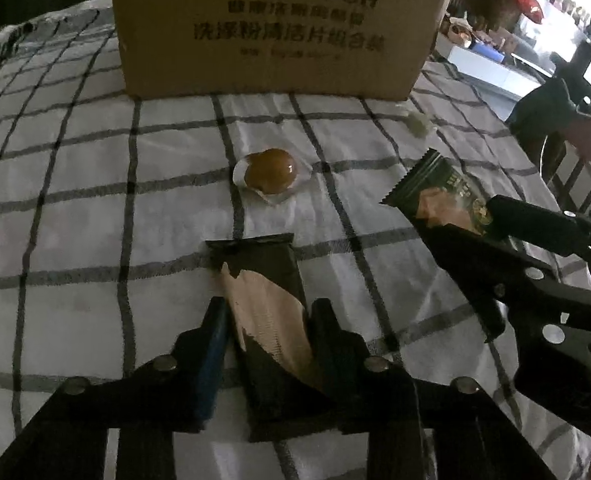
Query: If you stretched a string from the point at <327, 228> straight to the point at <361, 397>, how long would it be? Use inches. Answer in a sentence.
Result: As the crow flies, the point at <327, 228> to the point at <361, 397> is 3.9in.
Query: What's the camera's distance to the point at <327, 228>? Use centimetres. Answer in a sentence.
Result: Measured from the camera, the point at <327, 228> is 16.1cm away.
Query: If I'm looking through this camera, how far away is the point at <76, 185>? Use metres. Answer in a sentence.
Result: The camera sees the point at <76, 185> at a depth of 0.147m.
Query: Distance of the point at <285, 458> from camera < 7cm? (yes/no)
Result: no
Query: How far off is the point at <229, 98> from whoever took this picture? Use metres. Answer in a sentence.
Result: The estimated depth of the point at <229, 98> from the camera is 0.208m.
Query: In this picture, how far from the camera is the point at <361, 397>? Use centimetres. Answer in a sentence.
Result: From the lens, the point at <361, 397> is about 7.4cm away.
